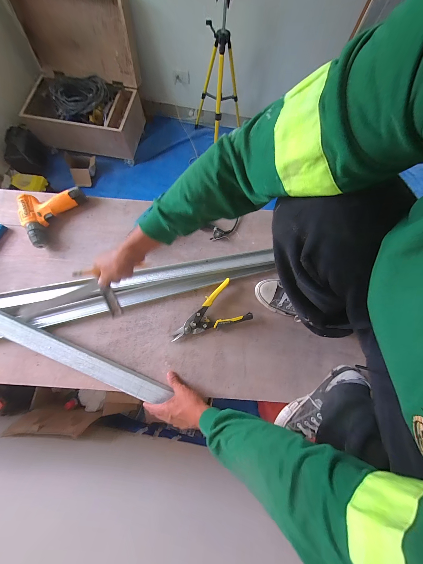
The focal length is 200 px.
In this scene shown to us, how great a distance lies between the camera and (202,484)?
78.1 cm

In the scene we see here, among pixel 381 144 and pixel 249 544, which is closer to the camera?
pixel 381 144

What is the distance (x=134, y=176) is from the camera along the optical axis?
5.431 feet

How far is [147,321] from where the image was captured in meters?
0.59

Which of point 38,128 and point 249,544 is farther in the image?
point 38,128

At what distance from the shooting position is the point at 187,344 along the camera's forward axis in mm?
578

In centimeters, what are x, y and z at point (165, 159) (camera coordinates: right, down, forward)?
(-37.9, -100.4, 163.0)

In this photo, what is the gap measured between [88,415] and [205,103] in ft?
6.75

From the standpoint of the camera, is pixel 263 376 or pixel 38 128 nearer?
pixel 263 376

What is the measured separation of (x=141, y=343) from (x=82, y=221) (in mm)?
453

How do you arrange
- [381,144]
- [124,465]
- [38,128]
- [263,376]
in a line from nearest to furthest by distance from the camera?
[381,144] → [263,376] → [124,465] → [38,128]

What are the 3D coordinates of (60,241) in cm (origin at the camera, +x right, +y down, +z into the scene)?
(-48.2, -13.0, 63.2)

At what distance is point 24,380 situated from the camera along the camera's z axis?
0.53 metres

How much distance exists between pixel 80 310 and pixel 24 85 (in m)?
1.84

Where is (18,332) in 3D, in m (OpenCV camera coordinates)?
(-0.501, 0.131, 0.514)

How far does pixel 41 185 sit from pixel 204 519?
1.91m

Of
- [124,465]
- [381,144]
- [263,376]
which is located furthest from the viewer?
[124,465]

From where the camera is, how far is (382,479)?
21.3 cm

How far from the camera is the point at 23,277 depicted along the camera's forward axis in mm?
599

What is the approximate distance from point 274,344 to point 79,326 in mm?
571

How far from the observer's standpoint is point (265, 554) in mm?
604

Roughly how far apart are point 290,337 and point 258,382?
160mm

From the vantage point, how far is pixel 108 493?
655 mm
